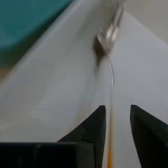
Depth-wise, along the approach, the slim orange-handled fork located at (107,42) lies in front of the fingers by 7cm.
